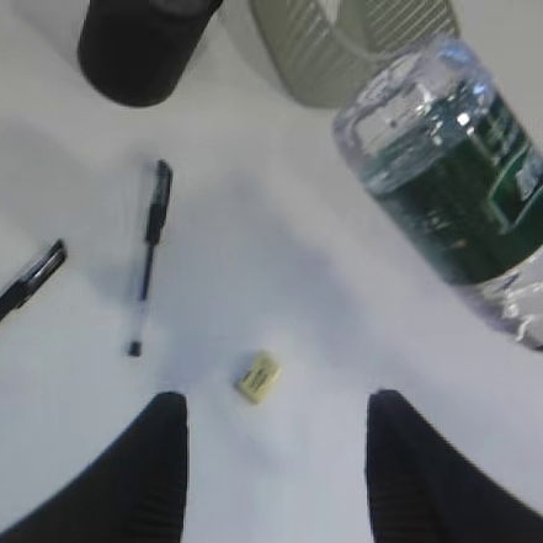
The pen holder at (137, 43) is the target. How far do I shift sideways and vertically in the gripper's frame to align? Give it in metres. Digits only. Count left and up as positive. 0.09, 0.07
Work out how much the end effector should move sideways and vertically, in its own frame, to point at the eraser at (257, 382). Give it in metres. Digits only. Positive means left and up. 0.01, -0.16
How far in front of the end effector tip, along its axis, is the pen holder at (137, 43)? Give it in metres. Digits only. 0.34
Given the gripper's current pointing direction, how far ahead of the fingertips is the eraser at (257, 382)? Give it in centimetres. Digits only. 28
